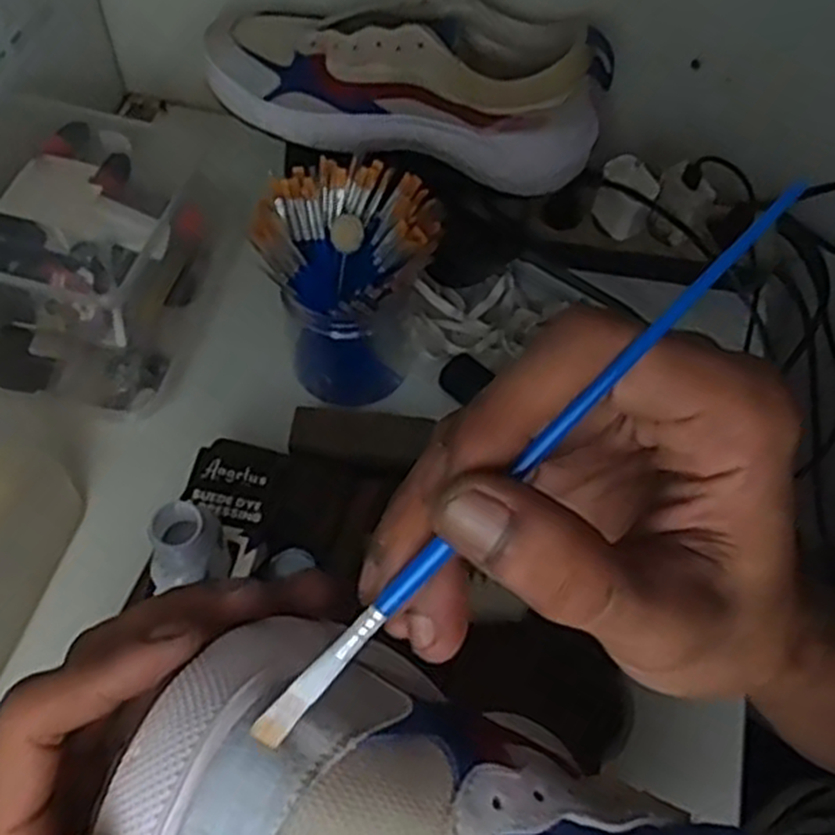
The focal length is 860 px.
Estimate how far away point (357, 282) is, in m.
0.536
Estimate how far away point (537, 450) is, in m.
0.182
